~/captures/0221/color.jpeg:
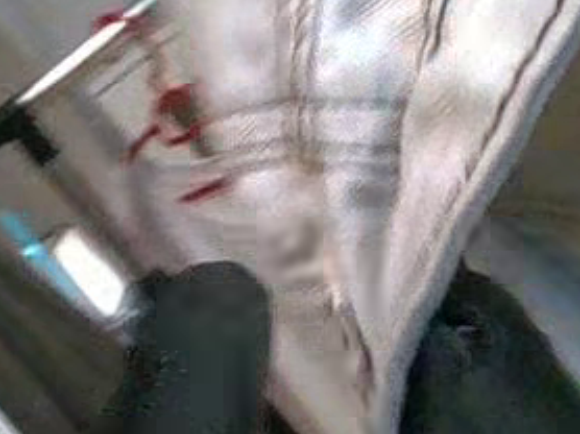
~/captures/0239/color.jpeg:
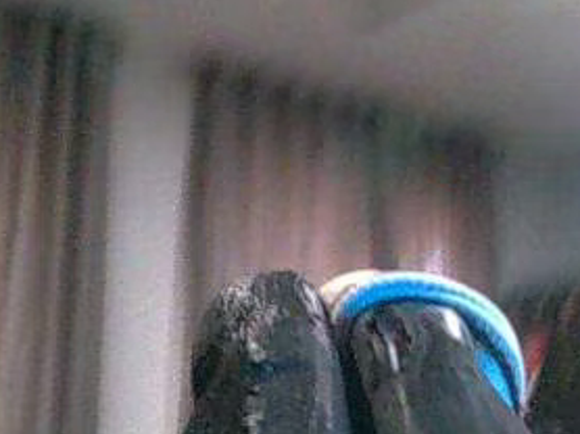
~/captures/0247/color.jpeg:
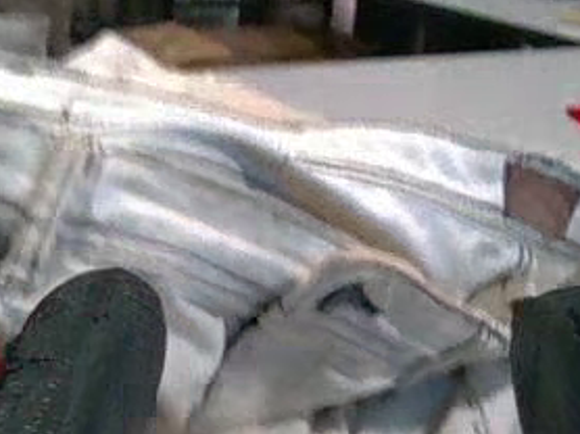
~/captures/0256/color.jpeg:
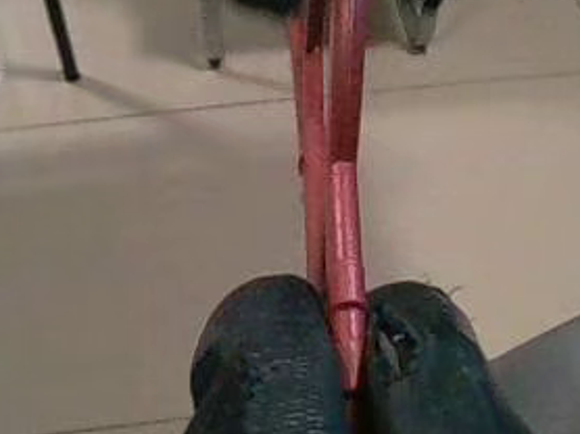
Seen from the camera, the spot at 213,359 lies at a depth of 0.079 m.
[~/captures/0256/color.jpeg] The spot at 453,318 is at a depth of 0.081 m.
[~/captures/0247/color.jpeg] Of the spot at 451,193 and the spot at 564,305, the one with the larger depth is the spot at 451,193.
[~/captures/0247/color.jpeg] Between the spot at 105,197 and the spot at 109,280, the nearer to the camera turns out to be the spot at 109,280.
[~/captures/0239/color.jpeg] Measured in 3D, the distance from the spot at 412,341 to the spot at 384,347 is 0.003 m.
